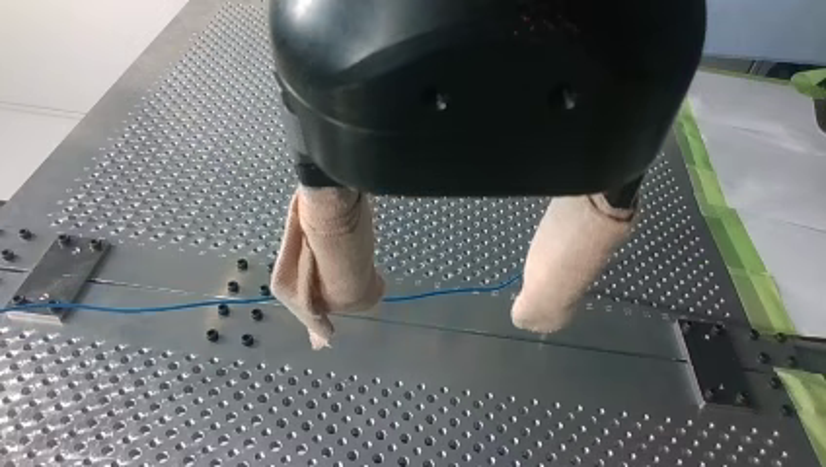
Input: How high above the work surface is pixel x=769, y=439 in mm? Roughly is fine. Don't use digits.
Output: Zero millimetres.
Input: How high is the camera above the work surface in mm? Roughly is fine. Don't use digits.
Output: Four hundred thirty-eight millimetres.
